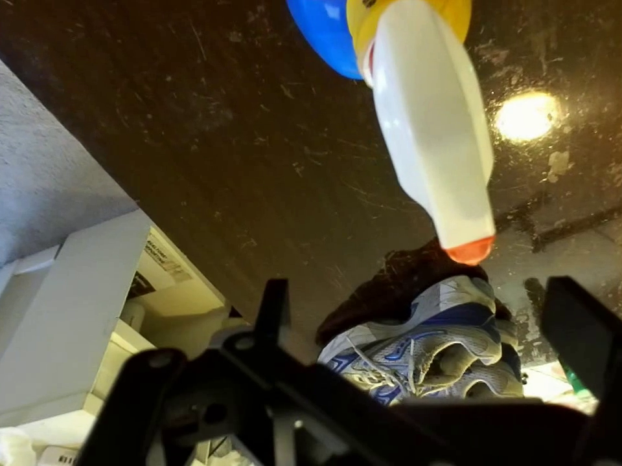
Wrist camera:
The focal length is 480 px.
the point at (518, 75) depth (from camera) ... 40.0 centimetres
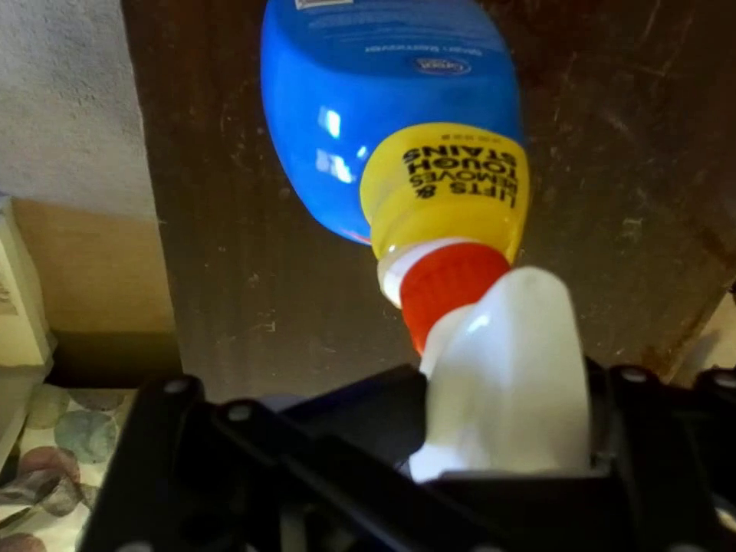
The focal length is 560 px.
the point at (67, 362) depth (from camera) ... 149.5 centimetres
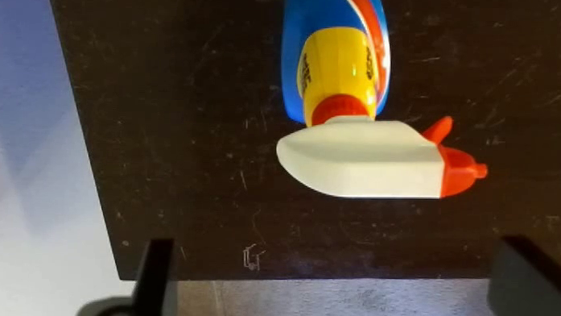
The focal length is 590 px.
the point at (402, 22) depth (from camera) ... 51.7 centimetres
